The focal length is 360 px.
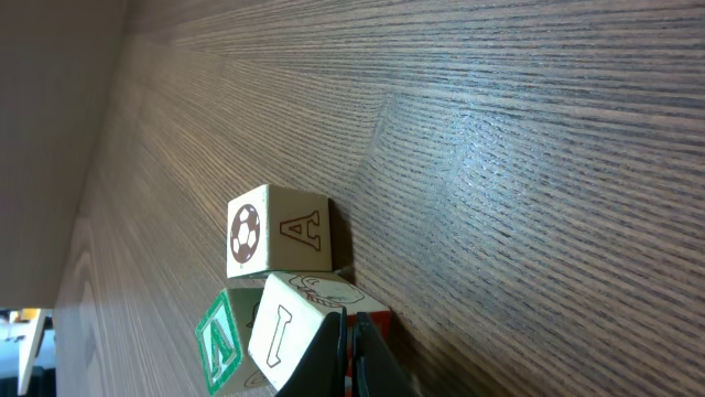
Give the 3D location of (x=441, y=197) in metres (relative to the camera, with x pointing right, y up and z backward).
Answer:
(0.028, 0.000, -0.109)

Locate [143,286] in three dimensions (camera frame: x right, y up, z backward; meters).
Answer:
(-0.171, -0.074, -0.295)

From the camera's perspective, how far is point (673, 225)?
0.070 m

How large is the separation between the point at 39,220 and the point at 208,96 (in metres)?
0.534

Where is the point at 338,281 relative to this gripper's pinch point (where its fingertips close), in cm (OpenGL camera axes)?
(-0.4, 0.5, -3.0)

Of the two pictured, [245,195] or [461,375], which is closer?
[461,375]

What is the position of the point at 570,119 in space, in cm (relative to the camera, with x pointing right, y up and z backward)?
(5.4, 1.9, -8.7)

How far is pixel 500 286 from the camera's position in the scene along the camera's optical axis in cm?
9.2

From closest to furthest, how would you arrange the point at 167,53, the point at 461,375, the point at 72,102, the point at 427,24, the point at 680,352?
the point at 680,352 → the point at 461,375 → the point at 427,24 → the point at 167,53 → the point at 72,102

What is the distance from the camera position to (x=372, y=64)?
140 mm

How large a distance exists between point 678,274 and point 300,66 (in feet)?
0.528

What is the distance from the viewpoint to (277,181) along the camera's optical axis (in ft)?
0.575

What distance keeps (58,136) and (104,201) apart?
203mm

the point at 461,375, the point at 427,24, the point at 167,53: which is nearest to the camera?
the point at 461,375

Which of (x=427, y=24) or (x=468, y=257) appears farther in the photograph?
(x=427, y=24)

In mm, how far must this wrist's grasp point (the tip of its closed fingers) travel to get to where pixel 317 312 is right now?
9

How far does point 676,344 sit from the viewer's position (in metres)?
0.067

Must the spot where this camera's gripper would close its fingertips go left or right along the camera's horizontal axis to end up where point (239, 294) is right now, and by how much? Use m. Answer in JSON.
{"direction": "left", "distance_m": 0.041}

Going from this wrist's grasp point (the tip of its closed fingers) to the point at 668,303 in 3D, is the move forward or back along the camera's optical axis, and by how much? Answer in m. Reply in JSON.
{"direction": "back", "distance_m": 0.026}

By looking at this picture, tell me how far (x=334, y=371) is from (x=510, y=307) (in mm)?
50

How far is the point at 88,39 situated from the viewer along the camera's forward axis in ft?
1.811

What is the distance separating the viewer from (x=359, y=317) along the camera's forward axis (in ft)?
0.286

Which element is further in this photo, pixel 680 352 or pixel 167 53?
pixel 167 53

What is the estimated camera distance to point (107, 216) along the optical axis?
0.434m

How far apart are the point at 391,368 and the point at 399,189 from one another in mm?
67

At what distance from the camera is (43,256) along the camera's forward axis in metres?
0.601

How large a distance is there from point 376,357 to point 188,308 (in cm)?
19.6
